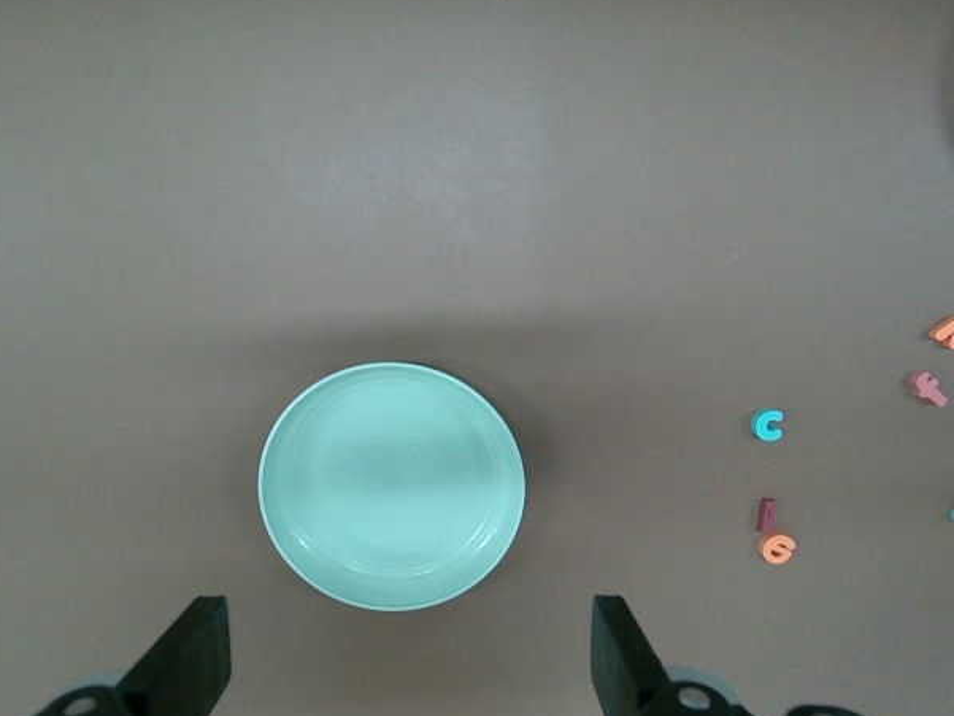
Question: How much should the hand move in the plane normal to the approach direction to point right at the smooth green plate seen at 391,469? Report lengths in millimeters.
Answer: Left: 36 millimeters and down: 36 millimeters

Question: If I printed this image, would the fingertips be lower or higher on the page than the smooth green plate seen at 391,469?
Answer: Lower

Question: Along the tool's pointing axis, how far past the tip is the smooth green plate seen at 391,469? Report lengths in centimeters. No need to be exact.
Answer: 31 centimeters

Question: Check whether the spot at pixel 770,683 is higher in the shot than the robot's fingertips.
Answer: No

